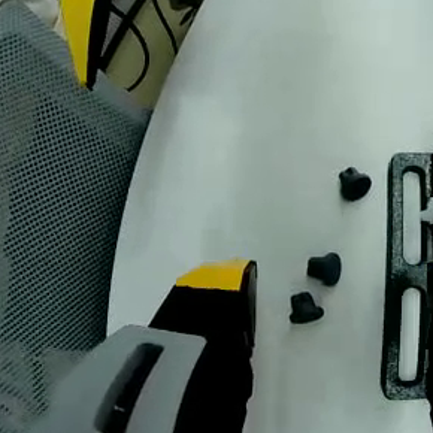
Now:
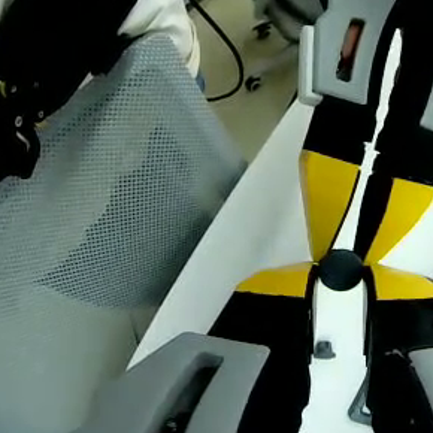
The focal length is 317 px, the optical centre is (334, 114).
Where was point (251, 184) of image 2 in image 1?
[160, 128]
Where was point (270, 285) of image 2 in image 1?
on the gripper
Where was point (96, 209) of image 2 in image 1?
[5, 215]
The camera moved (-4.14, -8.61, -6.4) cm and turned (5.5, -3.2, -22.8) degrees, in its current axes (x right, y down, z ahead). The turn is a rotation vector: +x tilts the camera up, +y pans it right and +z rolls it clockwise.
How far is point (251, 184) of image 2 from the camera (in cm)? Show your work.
Match in image 1: (160, 128)
Lens distortion: too large to triangulate
Estimated depth ≈ 29.2 cm
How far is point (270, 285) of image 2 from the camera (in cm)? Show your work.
Match in image 1: it moves with the camera, so can't triangulate
Estimated depth ≈ 8.5 cm
